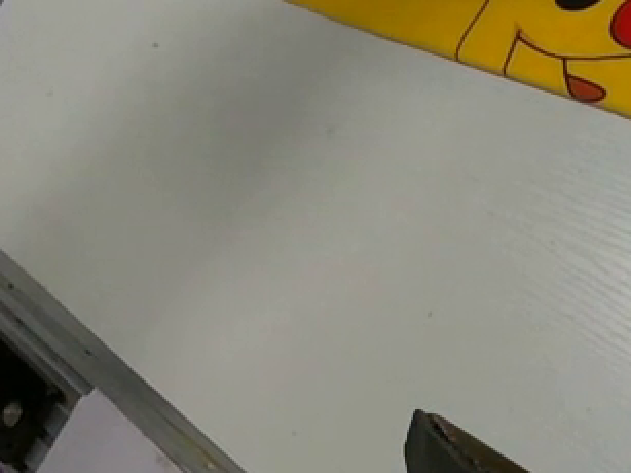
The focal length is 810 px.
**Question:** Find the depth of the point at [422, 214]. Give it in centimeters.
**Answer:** 46.7 centimeters.

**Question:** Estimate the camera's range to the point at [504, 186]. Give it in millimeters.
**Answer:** 448 millimeters.

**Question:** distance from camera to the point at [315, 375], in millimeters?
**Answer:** 465 millimeters.

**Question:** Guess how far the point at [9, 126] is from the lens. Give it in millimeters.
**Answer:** 720 millimeters.

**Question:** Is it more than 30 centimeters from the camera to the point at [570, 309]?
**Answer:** Yes.

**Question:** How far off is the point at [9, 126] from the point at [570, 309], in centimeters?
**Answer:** 52.8 centimeters.

